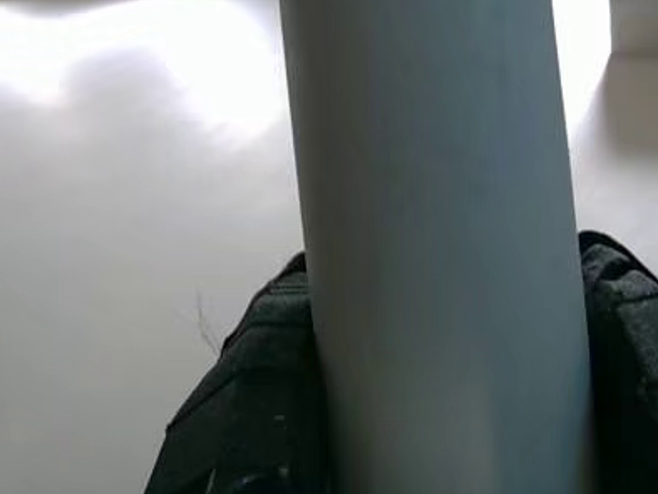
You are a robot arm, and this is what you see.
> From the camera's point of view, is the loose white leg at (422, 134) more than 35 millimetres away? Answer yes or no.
Yes
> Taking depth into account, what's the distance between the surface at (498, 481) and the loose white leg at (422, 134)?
34 millimetres
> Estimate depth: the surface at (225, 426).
65 millimetres
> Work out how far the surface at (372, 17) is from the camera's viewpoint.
63 millimetres
